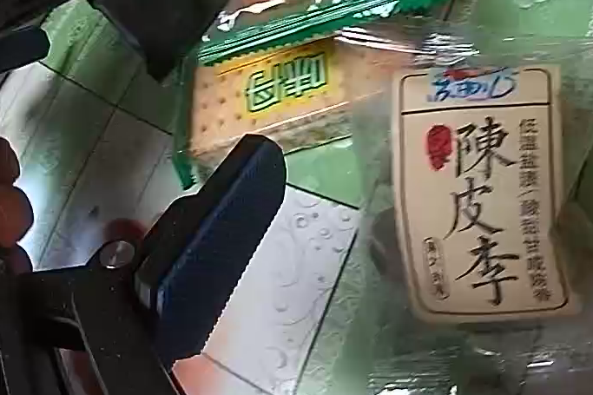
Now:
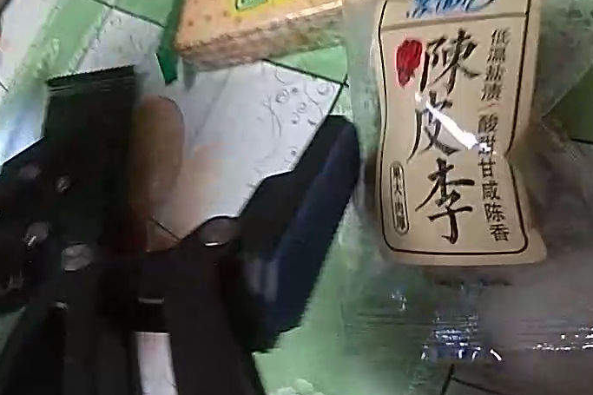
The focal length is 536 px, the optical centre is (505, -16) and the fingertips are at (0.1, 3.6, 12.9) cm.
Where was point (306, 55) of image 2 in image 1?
[323, 162]
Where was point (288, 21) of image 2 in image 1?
[305, 119]
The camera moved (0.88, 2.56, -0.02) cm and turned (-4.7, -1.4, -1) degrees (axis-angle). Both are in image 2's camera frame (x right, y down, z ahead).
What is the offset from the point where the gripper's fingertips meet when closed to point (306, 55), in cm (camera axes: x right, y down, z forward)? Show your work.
In image 1: (323, 162)
Lens distortion: too large to triangulate
Estimated depth ~ 16.3 cm
Right of the camera ~ -6.4 cm
Down from the camera ~ 2.3 cm
From the fingertips = (right, down, depth) - fingertips = (-6.4, 2.3, 16.3) - (0.1, 3.6, 12.9) = (-6.5, -1.3, 3.4) cm
Is that point where the fingertips would close? no
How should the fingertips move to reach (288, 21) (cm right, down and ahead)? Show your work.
In image 1: (305, 119)
Lens distortion: too large to triangulate
Estimated depth ~ 15.1 cm
Right of the camera ~ -6.5 cm
Down from the camera ~ 1.1 cm
From the fingertips = (right, down, depth) - fingertips = (-6.5, 1.1, 15.1) - (0.1, 3.6, 12.9) = (-6.6, -2.5, 2.2) cm
Is that point where the fingertips would close? no
